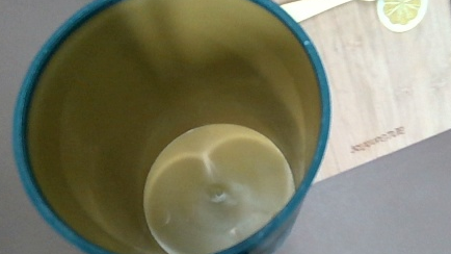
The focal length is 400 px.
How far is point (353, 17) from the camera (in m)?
0.432
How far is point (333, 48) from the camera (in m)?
0.442
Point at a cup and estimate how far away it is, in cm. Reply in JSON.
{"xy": [167, 56], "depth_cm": 13.5}
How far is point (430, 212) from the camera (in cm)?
56.8
